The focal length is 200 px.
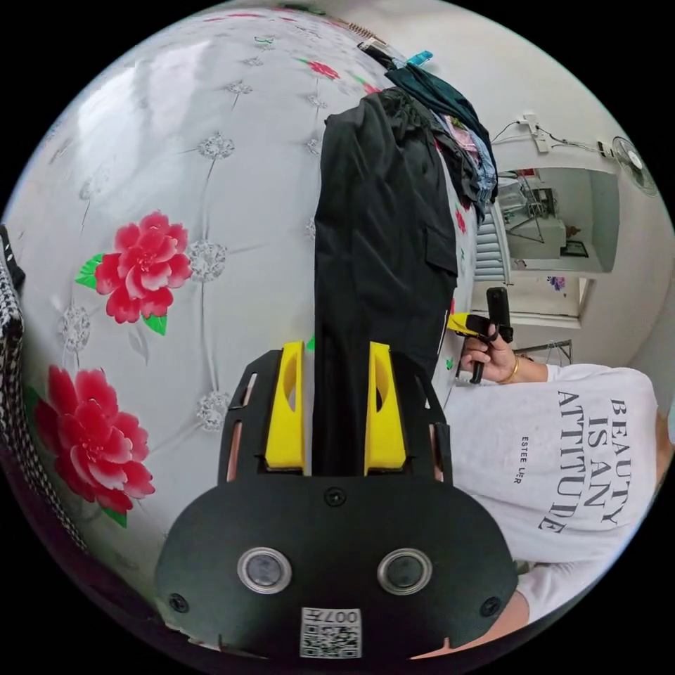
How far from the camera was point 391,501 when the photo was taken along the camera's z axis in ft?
0.146

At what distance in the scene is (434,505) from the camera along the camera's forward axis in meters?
0.042

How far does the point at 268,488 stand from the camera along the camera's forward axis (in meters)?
0.047

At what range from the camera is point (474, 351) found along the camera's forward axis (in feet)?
1.102

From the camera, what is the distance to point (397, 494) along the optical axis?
0.151ft

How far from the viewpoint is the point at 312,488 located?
1.88 inches

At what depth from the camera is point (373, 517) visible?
4.1 centimetres

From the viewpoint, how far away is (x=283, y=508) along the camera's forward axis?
4.2 centimetres
